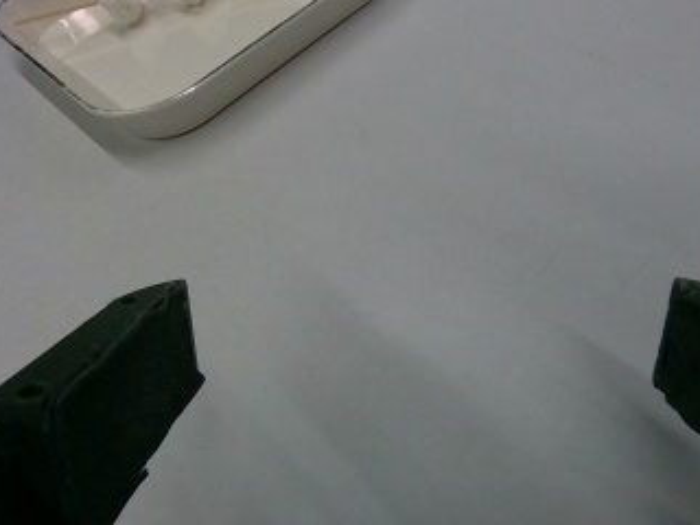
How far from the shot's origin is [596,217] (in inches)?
4.99

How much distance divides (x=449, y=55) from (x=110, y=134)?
13.6 centimetres

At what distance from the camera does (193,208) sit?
16.1 cm

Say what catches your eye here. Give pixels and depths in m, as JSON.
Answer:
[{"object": "tray", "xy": [189, 103], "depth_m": 0.171}]

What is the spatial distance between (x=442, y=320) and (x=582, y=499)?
4.9 cm

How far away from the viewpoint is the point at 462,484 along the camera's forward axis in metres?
0.099

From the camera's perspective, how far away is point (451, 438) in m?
0.104

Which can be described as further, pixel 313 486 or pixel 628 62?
pixel 628 62

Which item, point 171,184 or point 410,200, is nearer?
point 410,200

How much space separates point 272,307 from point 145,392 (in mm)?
61

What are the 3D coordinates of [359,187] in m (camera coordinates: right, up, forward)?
(0.003, 0.024, 0.151)

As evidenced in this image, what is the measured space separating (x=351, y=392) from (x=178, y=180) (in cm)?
10.2

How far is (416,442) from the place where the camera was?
0.105 metres

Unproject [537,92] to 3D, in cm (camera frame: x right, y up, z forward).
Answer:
(6.4, 5.8, 15.8)

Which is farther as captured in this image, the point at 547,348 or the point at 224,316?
the point at 224,316

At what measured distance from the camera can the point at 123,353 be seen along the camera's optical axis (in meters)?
0.069

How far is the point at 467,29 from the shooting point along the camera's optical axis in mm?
185

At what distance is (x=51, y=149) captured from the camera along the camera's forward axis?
0.195 metres
